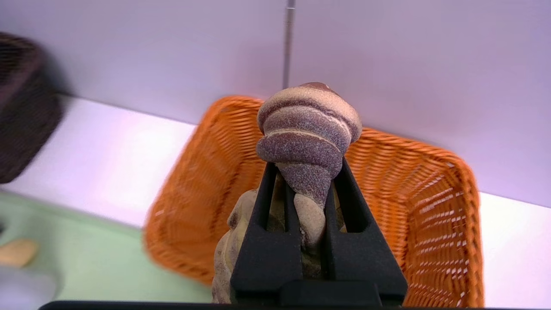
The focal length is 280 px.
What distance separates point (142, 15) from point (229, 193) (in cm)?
21.1

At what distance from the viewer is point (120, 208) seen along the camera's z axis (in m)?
0.35

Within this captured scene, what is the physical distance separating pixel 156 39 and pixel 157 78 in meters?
0.06

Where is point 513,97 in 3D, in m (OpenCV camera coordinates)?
(0.209, -0.054, 0.246)

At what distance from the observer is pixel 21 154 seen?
1.186ft

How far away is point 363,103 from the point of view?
29.2 centimetres

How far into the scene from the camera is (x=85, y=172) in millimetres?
377

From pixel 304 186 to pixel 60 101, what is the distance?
460 millimetres

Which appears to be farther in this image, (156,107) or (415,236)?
(156,107)

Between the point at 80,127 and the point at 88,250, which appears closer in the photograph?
the point at 88,250

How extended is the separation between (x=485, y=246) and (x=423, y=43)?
0.28 metres

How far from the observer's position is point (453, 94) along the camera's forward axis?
257mm

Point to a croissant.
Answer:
[307, 134]

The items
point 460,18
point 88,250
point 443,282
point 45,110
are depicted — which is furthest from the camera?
point 45,110

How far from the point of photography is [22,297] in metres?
0.26

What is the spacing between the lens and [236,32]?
257 mm

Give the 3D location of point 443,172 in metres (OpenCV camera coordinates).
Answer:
(0.182, 0.016, 0.305)

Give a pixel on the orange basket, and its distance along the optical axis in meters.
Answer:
(430, 206), 0.316 meters

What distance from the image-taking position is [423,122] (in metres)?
0.29
